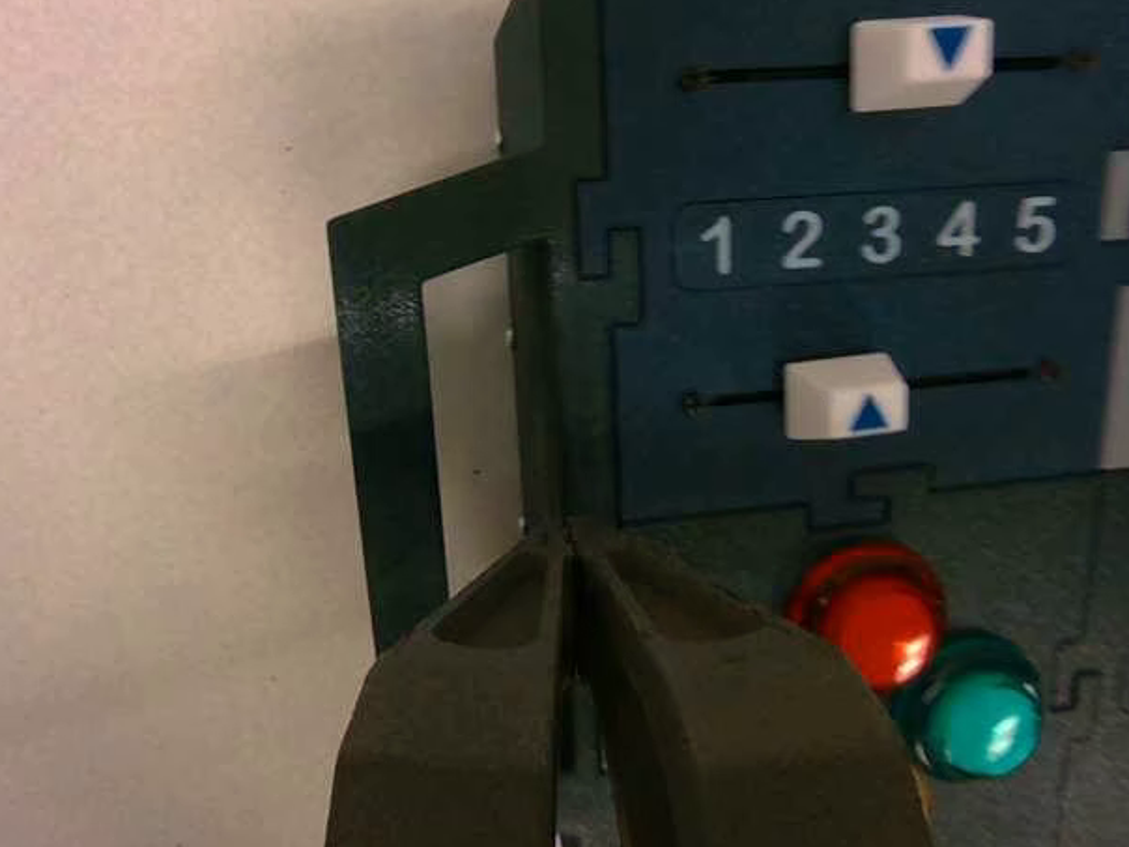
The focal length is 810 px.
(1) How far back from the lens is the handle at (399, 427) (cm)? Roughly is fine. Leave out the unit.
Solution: 14
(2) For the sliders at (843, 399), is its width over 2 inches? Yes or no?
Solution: No.
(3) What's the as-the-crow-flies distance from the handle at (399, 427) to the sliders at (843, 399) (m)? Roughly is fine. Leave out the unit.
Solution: 0.08
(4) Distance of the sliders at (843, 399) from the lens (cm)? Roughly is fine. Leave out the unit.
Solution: 14
